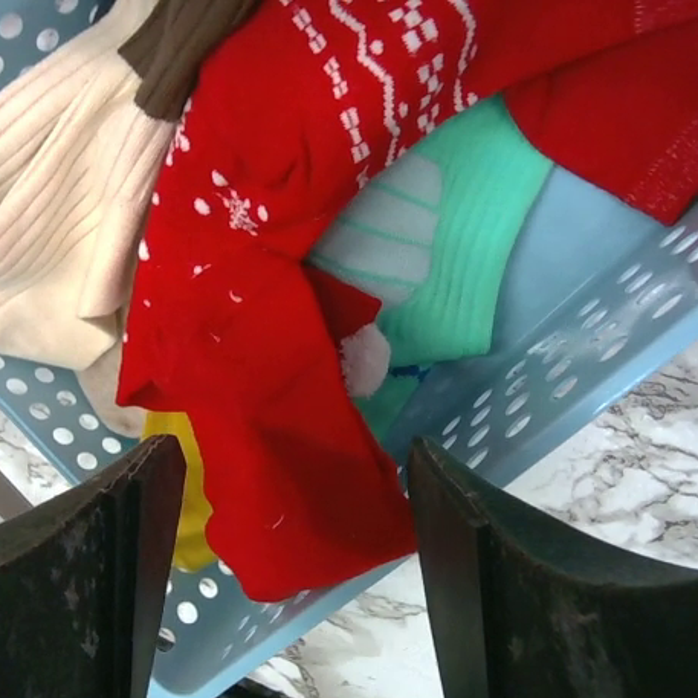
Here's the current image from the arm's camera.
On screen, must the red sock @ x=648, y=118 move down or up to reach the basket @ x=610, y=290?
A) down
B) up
A
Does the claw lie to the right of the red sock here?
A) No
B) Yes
A
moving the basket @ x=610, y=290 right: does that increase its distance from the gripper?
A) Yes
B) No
A
